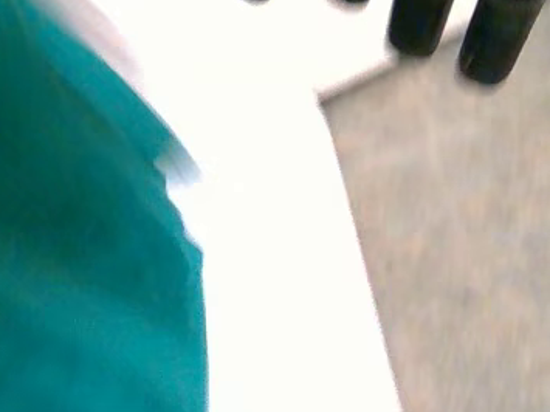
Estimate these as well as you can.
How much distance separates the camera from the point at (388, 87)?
86.9 centimetres

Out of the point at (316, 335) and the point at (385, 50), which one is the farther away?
the point at (385, 50)

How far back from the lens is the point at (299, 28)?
78.4 centimetres

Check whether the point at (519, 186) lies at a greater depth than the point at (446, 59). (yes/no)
no

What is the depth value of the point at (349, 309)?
61.4 centimetres

